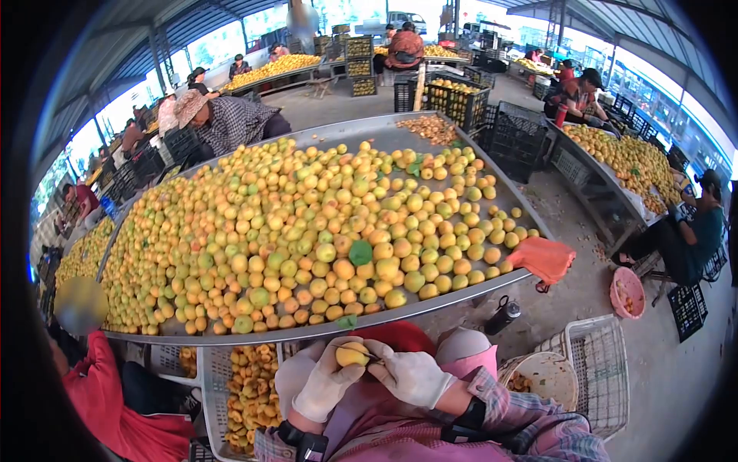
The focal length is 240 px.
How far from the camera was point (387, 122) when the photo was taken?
1.172m

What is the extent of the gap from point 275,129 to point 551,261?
5.105ft

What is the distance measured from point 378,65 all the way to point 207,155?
243.1 centimetres

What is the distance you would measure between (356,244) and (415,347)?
1.469ft

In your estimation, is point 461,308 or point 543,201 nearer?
point 461,308

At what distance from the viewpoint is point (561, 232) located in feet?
4.000

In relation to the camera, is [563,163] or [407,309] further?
[563,163]

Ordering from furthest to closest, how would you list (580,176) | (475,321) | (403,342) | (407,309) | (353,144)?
1. (580,176)
2. (353,144)
3. (475,321)
4. (403,342)
5. (407,309)

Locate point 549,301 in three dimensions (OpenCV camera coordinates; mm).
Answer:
(787, 334, 916)

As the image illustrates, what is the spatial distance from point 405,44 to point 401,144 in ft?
7.026

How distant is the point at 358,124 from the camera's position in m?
1.168

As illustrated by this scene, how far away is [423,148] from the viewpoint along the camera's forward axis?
1.030m

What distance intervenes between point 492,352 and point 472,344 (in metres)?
0.065

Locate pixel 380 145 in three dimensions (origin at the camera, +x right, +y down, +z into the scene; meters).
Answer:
(-0.038, -0.419, 1.080)

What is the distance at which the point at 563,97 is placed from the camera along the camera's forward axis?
144.1cm

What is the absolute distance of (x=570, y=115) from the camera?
4.528 ft

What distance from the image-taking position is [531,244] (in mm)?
598

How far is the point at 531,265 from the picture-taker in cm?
55.5

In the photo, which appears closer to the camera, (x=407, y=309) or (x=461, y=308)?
(x=407, y=309)

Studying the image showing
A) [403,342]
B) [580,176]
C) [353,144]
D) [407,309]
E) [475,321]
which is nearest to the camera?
[407,309]

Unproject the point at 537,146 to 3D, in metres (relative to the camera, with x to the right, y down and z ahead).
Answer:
(1.005, -0.583, 1.280)

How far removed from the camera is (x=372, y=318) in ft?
1.620

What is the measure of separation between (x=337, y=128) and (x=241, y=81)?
9.862 ft
